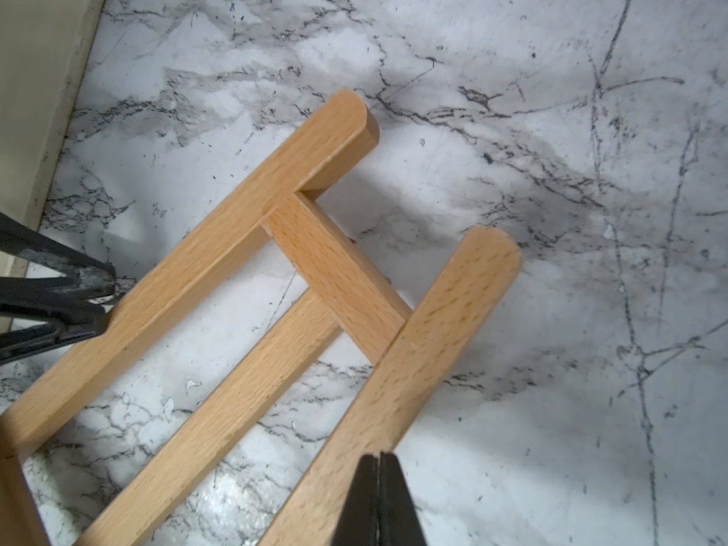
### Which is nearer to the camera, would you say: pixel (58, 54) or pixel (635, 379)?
Pixel (635, 379) is nearer the lens.

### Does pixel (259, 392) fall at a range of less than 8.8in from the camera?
Yes

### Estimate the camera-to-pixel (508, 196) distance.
It's about 5.4in away.

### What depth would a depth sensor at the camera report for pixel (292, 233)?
Pixel (292, 233) sits about 5.0in away.

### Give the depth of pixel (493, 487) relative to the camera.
Around 4.9in.

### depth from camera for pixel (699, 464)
Roughly 4.2in from the viewpoint.

